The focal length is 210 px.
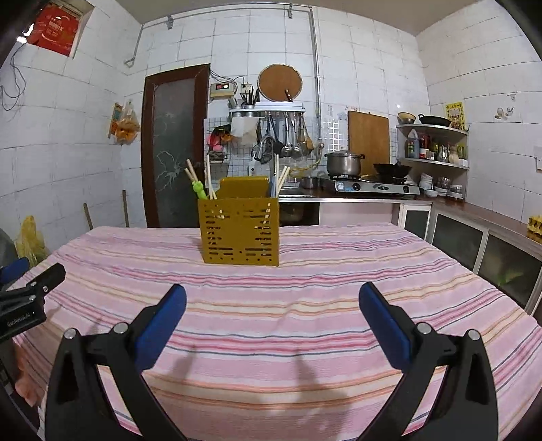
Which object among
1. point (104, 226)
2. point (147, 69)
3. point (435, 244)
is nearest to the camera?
point (104, 226)

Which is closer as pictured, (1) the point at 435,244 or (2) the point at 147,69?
(1) the point at 435,244

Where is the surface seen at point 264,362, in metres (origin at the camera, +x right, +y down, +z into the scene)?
(-0.007, 0.145, 0.180)

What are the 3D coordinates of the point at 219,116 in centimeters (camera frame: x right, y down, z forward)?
(-43.0, -86.5, 154.9)

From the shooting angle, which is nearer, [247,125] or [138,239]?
[138,239]

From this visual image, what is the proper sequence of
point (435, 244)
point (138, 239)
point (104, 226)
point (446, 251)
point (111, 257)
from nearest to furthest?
point (111, 257), point (138, 239), point (104, 226), point (446, 251), point (435, 244)

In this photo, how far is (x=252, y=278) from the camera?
0.343m

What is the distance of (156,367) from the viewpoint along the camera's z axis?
153 millimetres

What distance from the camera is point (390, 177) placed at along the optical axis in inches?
53.39

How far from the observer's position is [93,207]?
122.6cm

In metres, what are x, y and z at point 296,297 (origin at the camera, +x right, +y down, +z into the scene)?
(0.037, 0.113, 0.292)

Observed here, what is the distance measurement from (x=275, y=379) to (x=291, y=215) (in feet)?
3.769

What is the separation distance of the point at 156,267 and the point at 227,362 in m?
0.272

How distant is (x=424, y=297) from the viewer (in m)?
0.245

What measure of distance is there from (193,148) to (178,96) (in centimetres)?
52.5

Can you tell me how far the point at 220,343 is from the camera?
20.3 centimetres

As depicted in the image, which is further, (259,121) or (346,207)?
(259,121)

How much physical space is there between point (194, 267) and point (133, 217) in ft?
5.991

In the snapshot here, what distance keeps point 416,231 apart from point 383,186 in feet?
1.442

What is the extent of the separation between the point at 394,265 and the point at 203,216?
15.07 inches

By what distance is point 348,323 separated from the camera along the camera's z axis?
0.751ft

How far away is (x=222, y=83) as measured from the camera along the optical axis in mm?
1449

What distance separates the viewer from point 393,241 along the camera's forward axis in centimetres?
46.7
